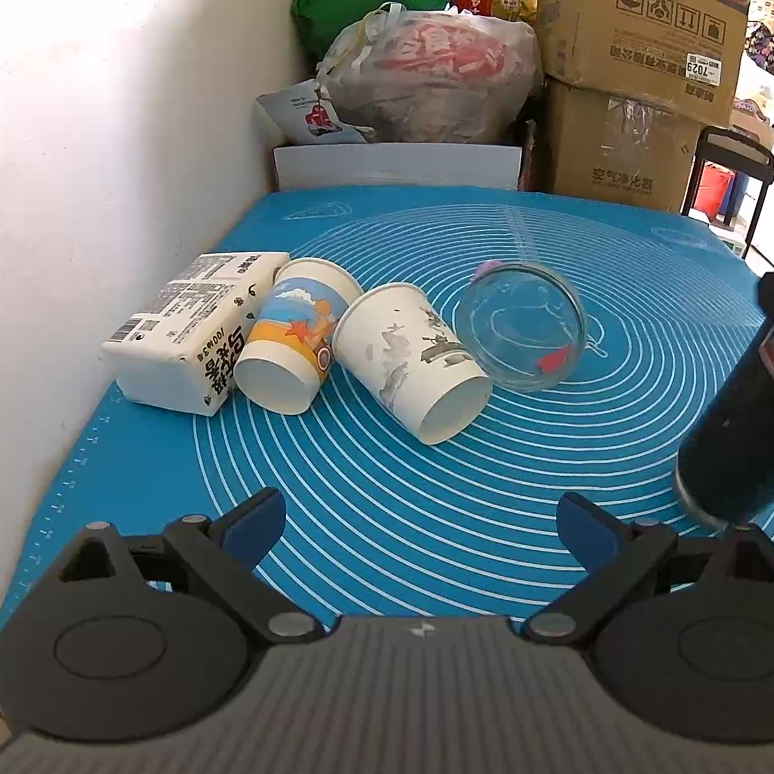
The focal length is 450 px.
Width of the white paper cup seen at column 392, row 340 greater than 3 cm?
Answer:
yep
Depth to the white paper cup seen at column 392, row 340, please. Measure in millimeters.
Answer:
234 mm
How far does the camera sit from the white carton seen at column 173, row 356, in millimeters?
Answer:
224 mm
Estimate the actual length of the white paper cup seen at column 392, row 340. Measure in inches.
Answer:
3.7 in
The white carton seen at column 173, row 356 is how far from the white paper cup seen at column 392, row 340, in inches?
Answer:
5.0 in
